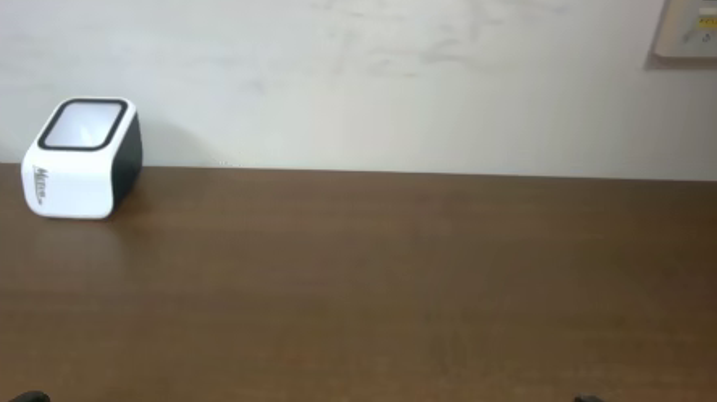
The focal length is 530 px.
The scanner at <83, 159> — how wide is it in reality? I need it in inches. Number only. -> 4.7
